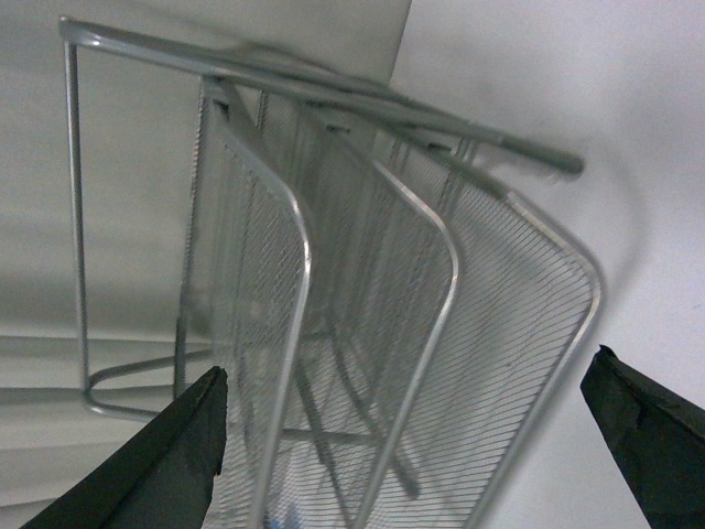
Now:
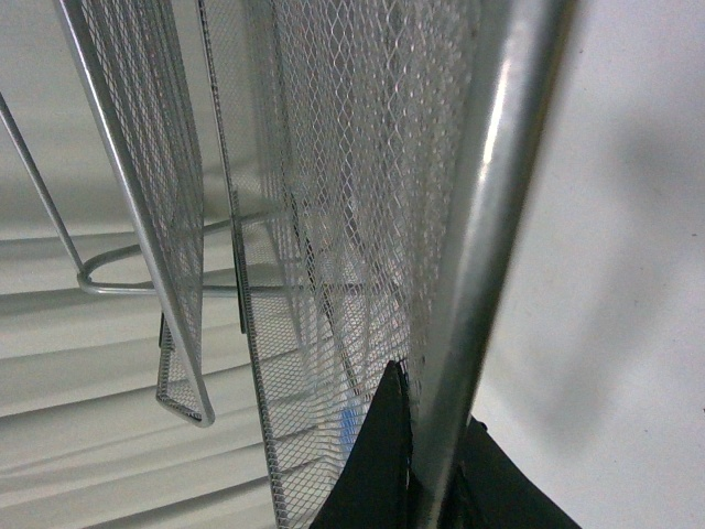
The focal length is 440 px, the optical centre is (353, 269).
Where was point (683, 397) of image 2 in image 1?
out of view
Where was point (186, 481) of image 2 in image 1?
out of view
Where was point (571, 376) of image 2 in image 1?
out of view
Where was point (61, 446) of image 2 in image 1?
out of view
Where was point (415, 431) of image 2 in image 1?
on the gripper
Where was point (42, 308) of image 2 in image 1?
[9, 394]
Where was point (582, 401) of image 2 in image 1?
out of view
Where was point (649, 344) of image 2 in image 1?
out of view
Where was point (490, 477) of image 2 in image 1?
on the gripper
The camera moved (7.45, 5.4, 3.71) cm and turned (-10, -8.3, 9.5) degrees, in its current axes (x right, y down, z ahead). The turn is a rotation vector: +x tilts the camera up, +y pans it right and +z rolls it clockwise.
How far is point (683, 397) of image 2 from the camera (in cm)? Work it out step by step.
Match in image 1: out of view, so can't triangulate
Depth by eye ≈ 14.1 cm
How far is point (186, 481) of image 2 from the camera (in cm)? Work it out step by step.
Match in image 1: out of view, so can't triangulate
Depth by eye ≈ 72.3 cm
